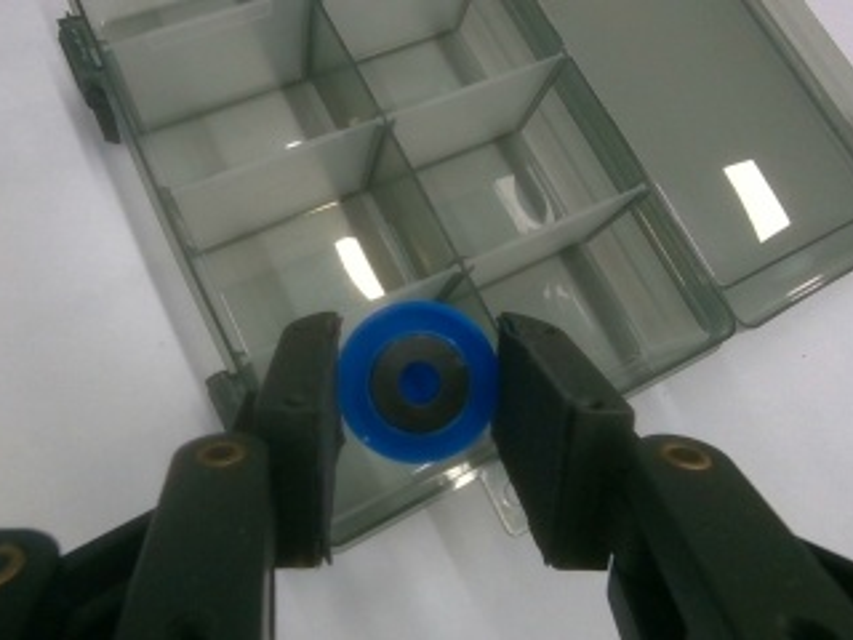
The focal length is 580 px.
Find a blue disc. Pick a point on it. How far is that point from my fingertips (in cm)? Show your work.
Where the fingertips would meet: pixel (410, 353), depth ≈ 11.2 cm
Blue disc: pixel (414, 318), depth ≈ 8.8 cm
Forward = object depth − fingertip depth = 8.8 − 11.2 = -2.4 cm
Right of the fingertips ≈ -0.1 cm
Down from the fingertips ≈ -0.7 cm
Straight-line distance = √(forward² + right² + down²) = √((-2.4)² + (-0.1)² + (-0.7)²) = 2.5 cm
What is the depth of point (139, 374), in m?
0.177
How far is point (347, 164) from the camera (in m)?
0.178
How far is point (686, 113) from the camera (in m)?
0.228
